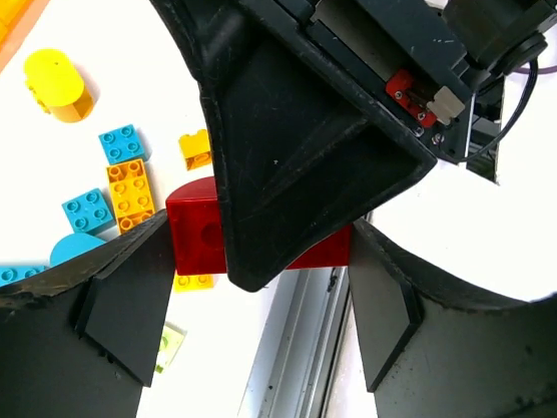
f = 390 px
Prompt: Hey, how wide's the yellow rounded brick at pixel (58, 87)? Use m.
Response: 0.043

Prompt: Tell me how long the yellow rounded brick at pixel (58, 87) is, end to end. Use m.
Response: 0.068

